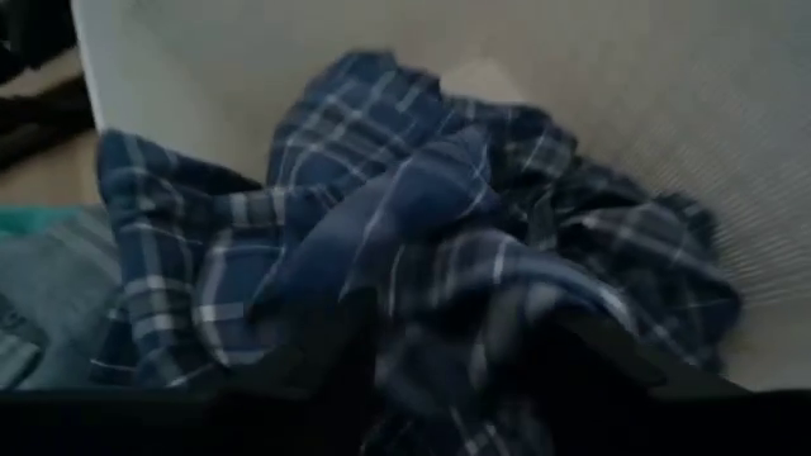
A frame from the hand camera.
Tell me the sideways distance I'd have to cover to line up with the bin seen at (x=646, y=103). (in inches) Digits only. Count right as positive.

6.0

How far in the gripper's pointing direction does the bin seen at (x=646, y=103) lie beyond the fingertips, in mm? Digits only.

195

